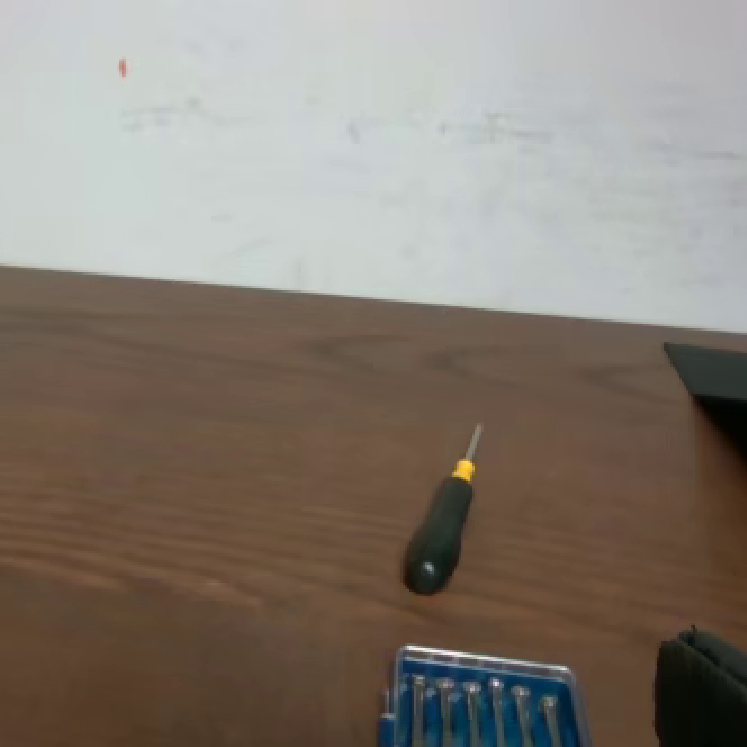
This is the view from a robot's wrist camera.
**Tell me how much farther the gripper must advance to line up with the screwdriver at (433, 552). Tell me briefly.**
7.9 inches more.

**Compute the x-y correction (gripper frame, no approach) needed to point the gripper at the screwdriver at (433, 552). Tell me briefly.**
Shift 2.3 inches to the right and 5.3 inches down.

